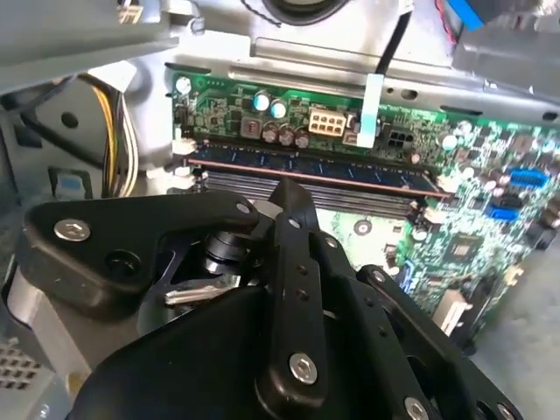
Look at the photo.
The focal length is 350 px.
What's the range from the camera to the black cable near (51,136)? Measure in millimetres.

210 mm.

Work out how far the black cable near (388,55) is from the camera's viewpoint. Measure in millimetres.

170 mm.

